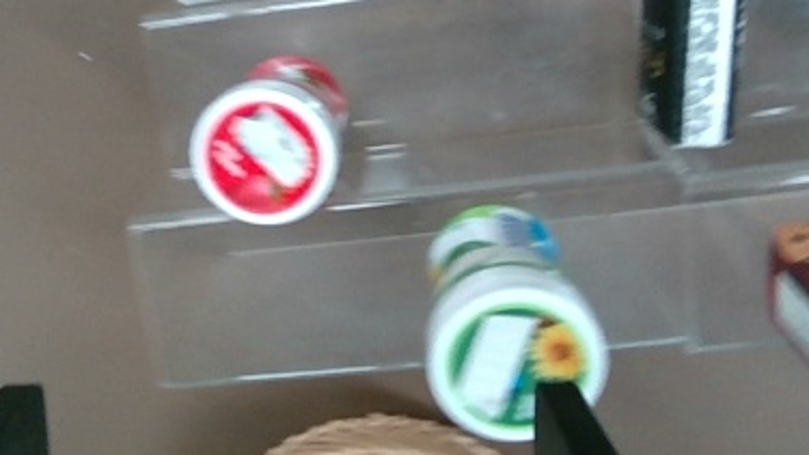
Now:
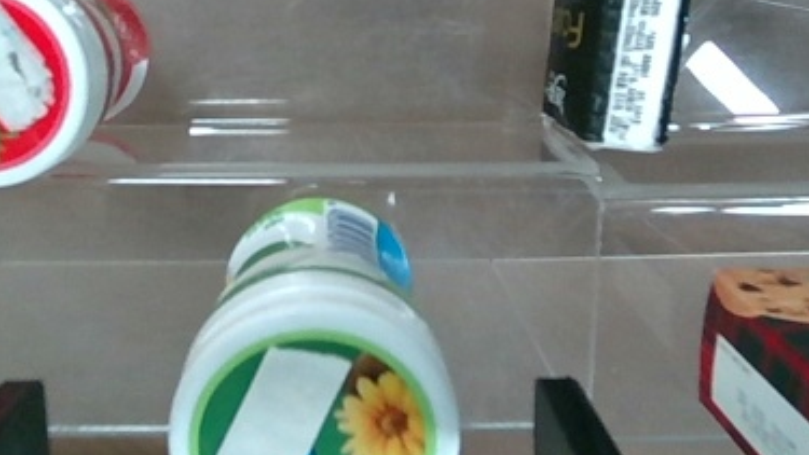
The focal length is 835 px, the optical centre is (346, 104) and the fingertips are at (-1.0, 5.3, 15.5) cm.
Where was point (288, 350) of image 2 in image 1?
[495, 316]
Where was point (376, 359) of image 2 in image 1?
[547, 317]
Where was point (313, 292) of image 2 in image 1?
[504, 280]
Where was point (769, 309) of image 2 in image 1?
[808, 255]
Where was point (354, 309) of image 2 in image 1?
[531, 289]
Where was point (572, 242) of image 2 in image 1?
[670, 216]
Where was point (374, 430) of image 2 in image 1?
[551, 357]
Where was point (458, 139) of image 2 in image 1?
[578, 141]
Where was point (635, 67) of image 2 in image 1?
[702, 89]
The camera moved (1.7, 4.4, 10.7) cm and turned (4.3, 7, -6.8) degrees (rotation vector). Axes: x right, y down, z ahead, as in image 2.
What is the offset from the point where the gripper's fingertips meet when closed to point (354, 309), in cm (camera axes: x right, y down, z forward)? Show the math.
In image 1: (531, 289)
Lens distortion: small
Corrected for the turn = (531, 289) rotated by (-4.3, -7, 6.8) degrees = (402, 367)
Parallax in y = 367 − 309 = 58 px
Pixels from centre = 367 − 104 = 263 px
Depth = (focal length × move down − pixels from centre × move ahead) ÷ parallax = (835 × 4.4 − 263 × 10.7) ÷ 58 = (3674 − 2814.1) ÷ 58 = 859.9 ÷ 58 = 14.8 cm
Right of the camera = (x − centre x) × depth ÷ focal length = (354 − 346) × 14.8 ÷ 835 = 0.1 cm
Down from the camera = (y − centre y) × depth ÷ focal length = (309 − 104) × 14.8 ÷ 835 = 3.6 cm
Offset = (right, down, depth) − fingertips = (0.1, 3.6, 14.8) − (-1.0, 5.3, 15.5) = (1.1, -1.7, -0.7) cm
Is that point where the fingertips would close? maybe
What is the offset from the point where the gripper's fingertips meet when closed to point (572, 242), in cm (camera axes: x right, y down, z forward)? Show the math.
In image 1: (670, 216)
Lens distortion: small
Corrected for the turn = (670, 216) rotated by (-4.3, -7, 6.8) degrees = (543, 306)
Parallax in y = 306 − 242 = 64 px
Pixels from centre = 306 − 104 = 202 px
Depth = (focal length × move down − pixels from centre × move ahead) ÷ parallax = (835 × 4.4 − 202 × 10.7) ÷ 64 = (3674 − 2161.4) ÷ 64 = 1512.6 ÷ 64 = 23.6 cm
Right of the camera = (x − centre x) × depth ÷ focal length = (572 − 346) × 23.6 ÷ 835 = 6.4 cm
Down from the camera = (y − centre y) × depth ÷ focal length = (242 − 104) × 23.6 ÷ 835 = 3.9 cm
Offset = (right, down, depth) − fingertips = (6.4, 3.9, 23.6) − (-1.0, 5.3, 15.5) = (7.4, -1.4, 8.1) cm
Is that point where the fingertips would close? no
